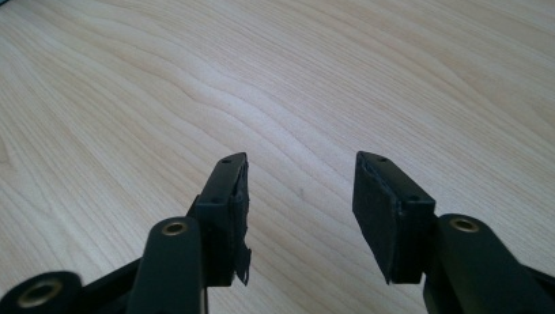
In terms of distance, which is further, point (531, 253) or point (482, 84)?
point (482, 84)

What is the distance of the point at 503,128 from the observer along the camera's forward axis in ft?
0.59

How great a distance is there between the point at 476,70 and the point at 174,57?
21.0 centimetres

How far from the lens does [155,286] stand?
0.171 ft

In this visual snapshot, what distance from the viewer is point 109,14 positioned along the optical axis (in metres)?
0.24

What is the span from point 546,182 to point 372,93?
108 millimetres

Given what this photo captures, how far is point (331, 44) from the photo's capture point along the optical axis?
0.21 meters

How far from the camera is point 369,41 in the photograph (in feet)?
0.69

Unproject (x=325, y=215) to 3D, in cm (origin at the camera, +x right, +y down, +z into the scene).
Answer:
(2.6, 3.2, 16.2)

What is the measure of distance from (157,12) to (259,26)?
0.09 meters

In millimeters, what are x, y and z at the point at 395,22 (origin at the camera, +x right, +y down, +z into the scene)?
(88, -100, 218)

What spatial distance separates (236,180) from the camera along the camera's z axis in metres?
0.09

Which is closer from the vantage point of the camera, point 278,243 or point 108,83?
point 278,243

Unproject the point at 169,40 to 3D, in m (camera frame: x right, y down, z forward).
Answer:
(-0.082, -0.088, 0.222)

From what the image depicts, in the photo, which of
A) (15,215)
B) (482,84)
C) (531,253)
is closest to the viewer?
(531,253)

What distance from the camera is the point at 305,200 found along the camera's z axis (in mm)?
165

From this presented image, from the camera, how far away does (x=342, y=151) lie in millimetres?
177

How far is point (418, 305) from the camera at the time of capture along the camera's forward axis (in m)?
0.14

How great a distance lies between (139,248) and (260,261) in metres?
0.07

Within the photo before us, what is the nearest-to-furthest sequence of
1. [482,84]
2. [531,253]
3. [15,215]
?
[531,253], [15,215], [482,84]

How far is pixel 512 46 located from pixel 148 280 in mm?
260

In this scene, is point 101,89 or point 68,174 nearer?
point 68,174

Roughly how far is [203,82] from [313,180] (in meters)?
0.10
